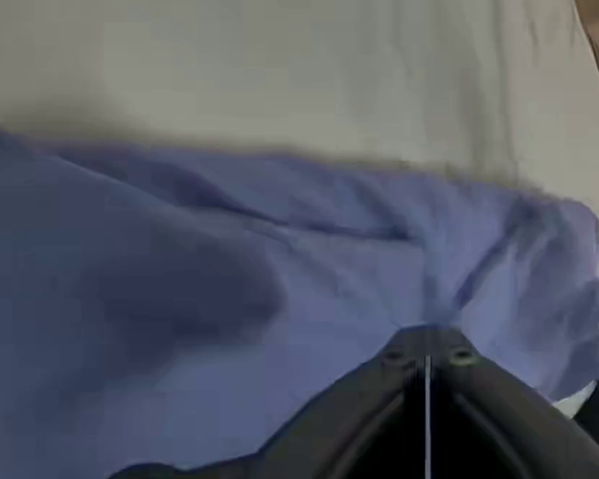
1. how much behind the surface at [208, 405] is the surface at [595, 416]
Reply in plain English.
Seen from the camera, the surface at [595, 416] lies further off than the surface at [208, 405] by about 20.5 cm.
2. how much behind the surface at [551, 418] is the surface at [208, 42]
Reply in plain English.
Seen from the camera, the surface at [208, 42] lies further off than the surface at [551, 418] by about 10.6 cm.
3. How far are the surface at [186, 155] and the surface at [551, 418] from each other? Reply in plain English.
Taking depth into account, the surface at [186, 155] and the surface at [551, 418] are 14.8 cm apart.
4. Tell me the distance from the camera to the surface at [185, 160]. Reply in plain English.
The estimated depth of the surface at [185, 160] from the camera is 15.8 cm.
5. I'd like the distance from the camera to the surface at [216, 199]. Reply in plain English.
The z-distance from the camera to the surface at [216, 199] is 16.3 cm.
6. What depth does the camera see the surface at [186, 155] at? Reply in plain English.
Looking through the camera, the surface at [186, 155] is about 15.9 cm away.
